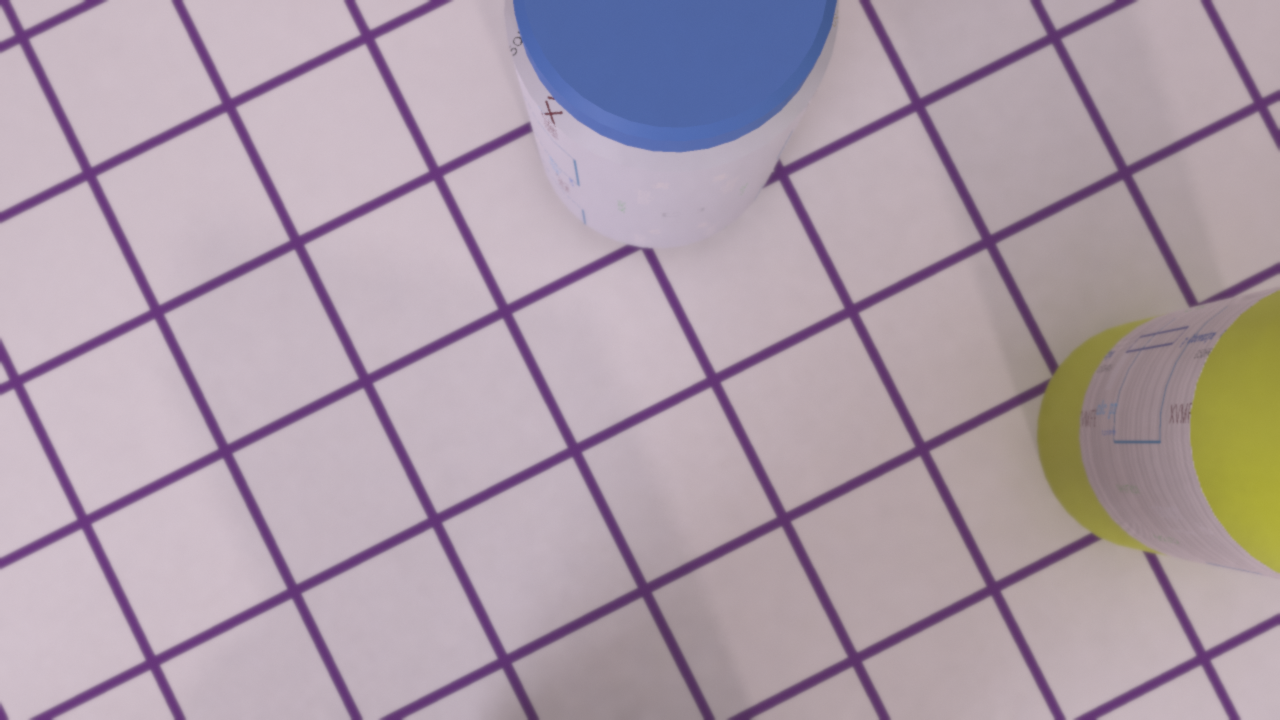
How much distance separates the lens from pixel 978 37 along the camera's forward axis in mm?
431

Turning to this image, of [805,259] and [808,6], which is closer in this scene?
[808,6]

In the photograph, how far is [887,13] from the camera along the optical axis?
0.431 metres

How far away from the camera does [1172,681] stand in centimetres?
42.3

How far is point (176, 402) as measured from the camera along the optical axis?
42.4 cm

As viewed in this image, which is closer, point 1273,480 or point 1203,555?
point 1273,480

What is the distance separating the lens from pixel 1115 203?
0.429m

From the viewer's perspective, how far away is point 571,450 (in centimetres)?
42.4

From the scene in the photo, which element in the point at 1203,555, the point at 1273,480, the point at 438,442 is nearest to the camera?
the point at 1273,480

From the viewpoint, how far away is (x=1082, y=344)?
0.425 m

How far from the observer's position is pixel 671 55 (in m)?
0.284

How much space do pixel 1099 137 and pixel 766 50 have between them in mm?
176

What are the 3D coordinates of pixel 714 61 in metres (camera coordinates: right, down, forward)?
(0.013, -0.052, 0.284)

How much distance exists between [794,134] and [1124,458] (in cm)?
12.8

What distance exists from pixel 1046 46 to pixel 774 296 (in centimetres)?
9.8

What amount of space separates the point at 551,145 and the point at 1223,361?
13.8 cm

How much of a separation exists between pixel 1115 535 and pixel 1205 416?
0.104 m

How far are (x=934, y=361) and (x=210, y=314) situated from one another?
0.189 m

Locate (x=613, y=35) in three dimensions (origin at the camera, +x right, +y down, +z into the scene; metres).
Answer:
(-0.005, -0.057, 0.285)

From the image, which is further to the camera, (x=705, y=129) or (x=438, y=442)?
(x=438, y=442)

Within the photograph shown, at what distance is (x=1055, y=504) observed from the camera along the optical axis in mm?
425

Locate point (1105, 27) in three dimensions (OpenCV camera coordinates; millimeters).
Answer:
(123, -88, 432)

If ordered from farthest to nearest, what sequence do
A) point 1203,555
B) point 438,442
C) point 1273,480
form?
point 438,442, point 1203,555, point 1273,480
